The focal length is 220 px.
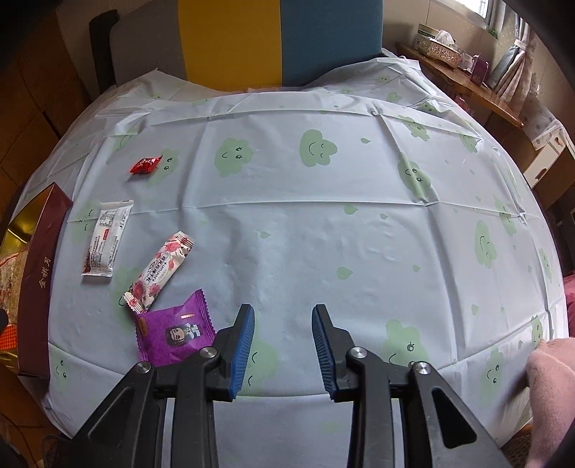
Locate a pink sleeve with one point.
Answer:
[550,396]

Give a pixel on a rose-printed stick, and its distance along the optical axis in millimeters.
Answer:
(158, 270), 163 millimeters

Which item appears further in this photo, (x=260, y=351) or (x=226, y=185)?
(x=226, y=185)

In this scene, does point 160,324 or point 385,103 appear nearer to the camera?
point 160,324

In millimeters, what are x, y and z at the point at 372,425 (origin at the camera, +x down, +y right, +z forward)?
(48, 25, 43)

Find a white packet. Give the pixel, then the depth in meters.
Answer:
(106, 243), 0.177 meters

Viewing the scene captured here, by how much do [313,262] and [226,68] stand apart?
2.737 ft

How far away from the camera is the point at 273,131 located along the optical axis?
252 mm

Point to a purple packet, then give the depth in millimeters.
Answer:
(176, 333), 128 millimeters

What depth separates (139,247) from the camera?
7.38 inches

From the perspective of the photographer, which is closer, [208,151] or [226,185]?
[226,185]

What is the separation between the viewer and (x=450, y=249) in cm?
18.0

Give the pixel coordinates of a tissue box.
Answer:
[438,45]

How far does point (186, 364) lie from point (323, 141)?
0.26m

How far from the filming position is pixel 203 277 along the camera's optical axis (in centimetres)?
17.6

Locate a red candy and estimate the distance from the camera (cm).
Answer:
(146, 165), 22.0 cm

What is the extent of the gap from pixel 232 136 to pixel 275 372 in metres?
0.27

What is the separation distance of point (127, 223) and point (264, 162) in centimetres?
16.9

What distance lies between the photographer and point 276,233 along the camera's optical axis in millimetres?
192

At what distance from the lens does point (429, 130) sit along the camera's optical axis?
262 millimetres

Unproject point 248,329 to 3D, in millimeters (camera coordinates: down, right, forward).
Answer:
(38, -17, 103)

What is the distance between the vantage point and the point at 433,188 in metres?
0.21

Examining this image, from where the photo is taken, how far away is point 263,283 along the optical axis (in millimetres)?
173
